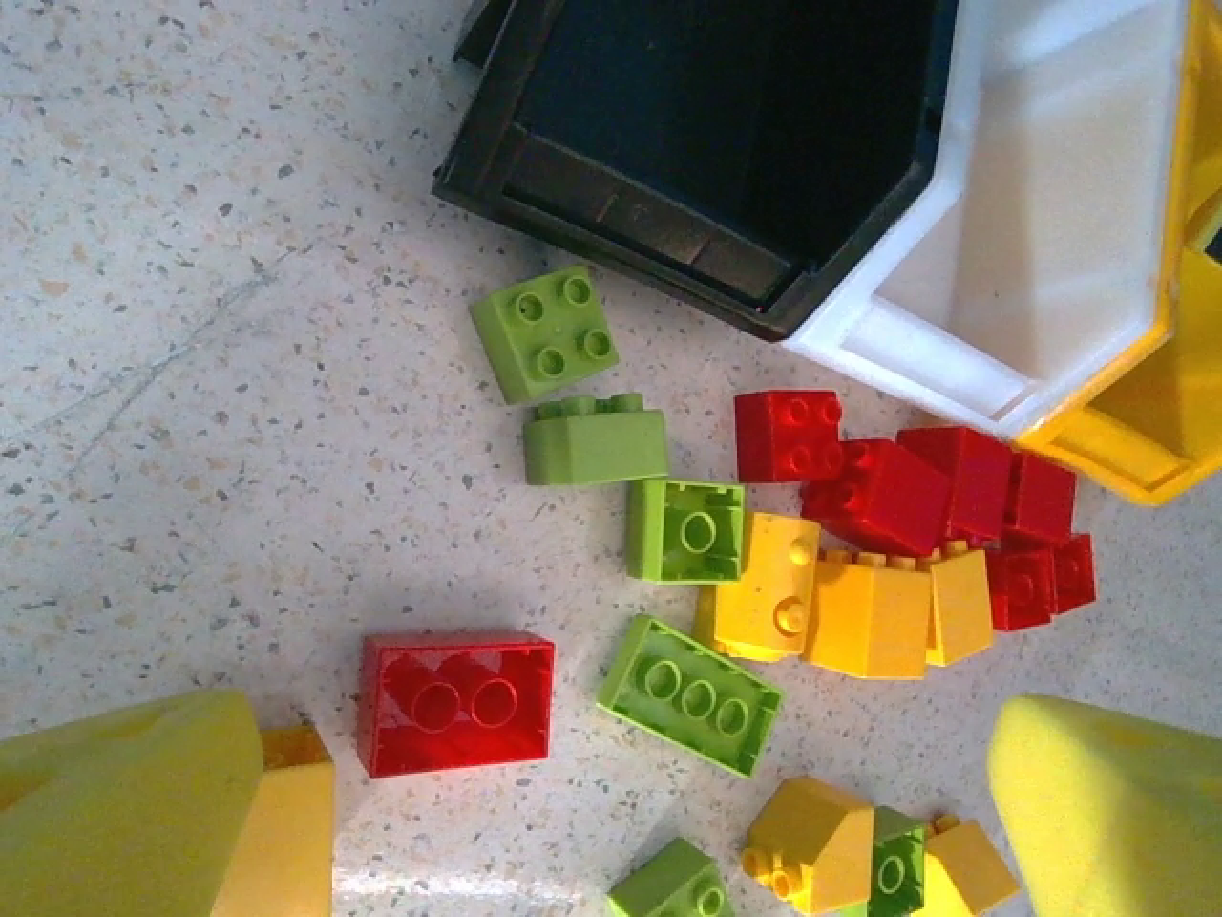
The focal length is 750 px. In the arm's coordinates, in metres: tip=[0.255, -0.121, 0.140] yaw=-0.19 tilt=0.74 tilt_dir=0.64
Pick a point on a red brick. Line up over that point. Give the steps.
Red brick: pixel (457, 703)
Where the gripper would land: (376, 602)
Error right in the picture ≈ 0.016 m
Error up in the picture ≈ -0.025 m
Picture right, in the arm's axes = (cos(yaw), sin(yaw)) = (cos(-0.19), sin(-0.19)) = (0.982, -0.189)
Picture up, in the arm's axes = (-sin(yaw), cos(yaw)) = (0.189, 0.982)
Move = error right · picture right + error up · picture up = 0.016 · (0.982, -0.189) + (-0.025) · (0.189, 0.982) = (0.011, -0.028) m
Target = tip + move = (0.255, -0.121) + (0.011, -0.028) = (0.266, -0.149) m
Length of the move = √(0.011² + (-0.028)²) = 0.030 m
Lined up already (within 0.02 m)? 0.030 ≥ 0.02, so no
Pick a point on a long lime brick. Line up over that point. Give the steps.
Long lime brick: pixel (690, 694)
Where the gripper would land: (376, 602)
Error right in the picture ≈ 0.100 m
Error up in the picture ≈ -0.036 m
Picture right, in the arm's axes = (cos(yaw), sin(yaw)) = (cos(-0.19), sin(-0.19)) = (0.982, -0.189)
Picture up, in the arm's axes = (-sin(yaw), cos(yaw)) = (0.189, 0.982)
Move = error right · picture right + error up · picture up = 0.100 · (0.982, -0.189) + (-0.036) · (0.189, 0.982) = (0.091, -0.054) m
Target = tip + move = (0.255, -0.121) + (0.091, -0.054) = (0.346, -0.175) m
Length of the move = √(0.091² + (-0.054)²) = 0.106 m
Lined up already (within 0.02 m)? 0.106 ≥ 0.02, so no
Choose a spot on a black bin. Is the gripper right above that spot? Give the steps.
Black bin: pixel (726, 136)
Where the gripper would land: (376, 602)
Error right in the picture ≈ 0.115 m
Error up in the picture ≈ 0.157 m
Picture right, in the arm's axes = (cos(yaw), sin(yaw)) = (cos(-0.19), sin(-0.19)) = (0.982, -0.189)
Picture up, in the arm's axes = (-sin(yaw), cos(yaw)) = (0.189, 0.982)
Move = error right · picture right + error up · picture up = 0.115 · (0.982, -0.189) + 0.157 · (0.189, 0.982) = (0.143, 0.132) m
Target = tip + move = (0.255, -0.121) + (0.143, 0.132) = (0.398, 0.011) m
Length of the move = √(0.143² + 0.132²) = 0.195 m
Lined up (within 0.02 m)? 0.195 ≥ 0.02, so no
